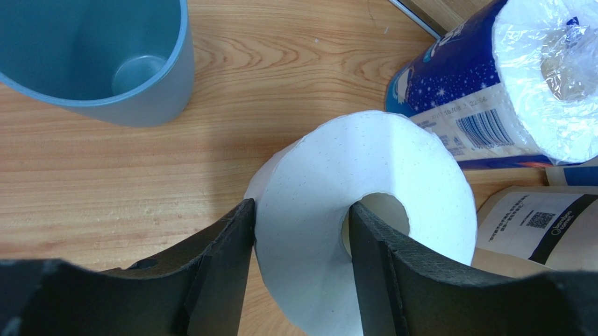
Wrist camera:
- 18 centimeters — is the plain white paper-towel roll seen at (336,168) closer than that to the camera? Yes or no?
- Yes
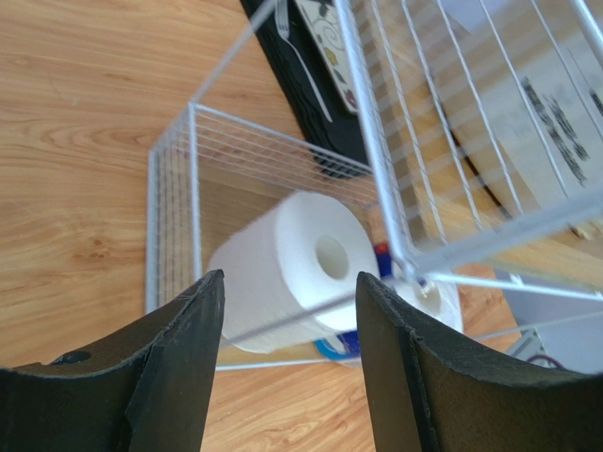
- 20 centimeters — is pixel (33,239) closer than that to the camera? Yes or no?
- No
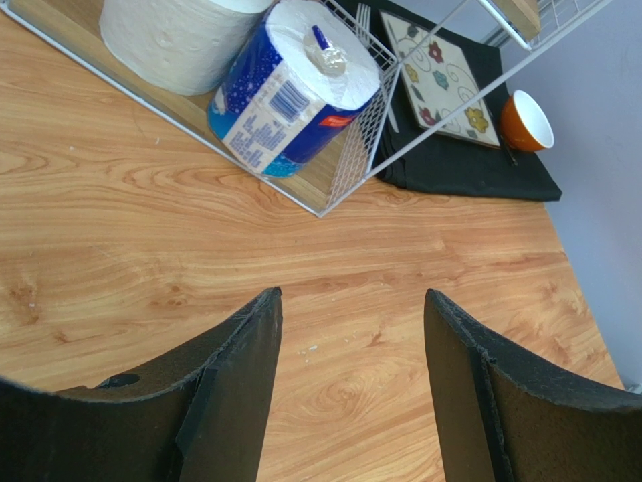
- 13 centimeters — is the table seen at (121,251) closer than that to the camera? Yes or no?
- No
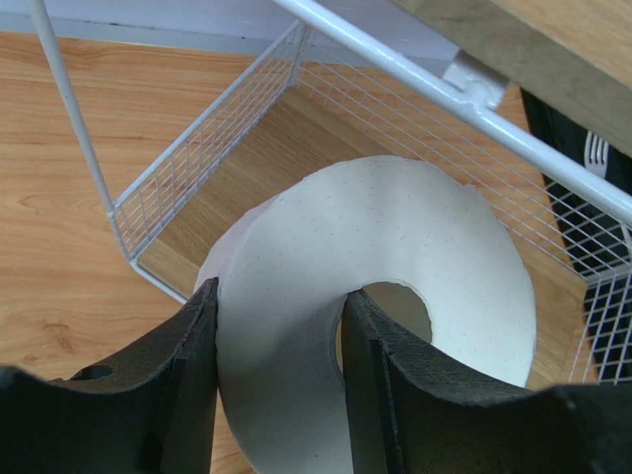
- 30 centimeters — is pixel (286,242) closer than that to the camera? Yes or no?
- Yes
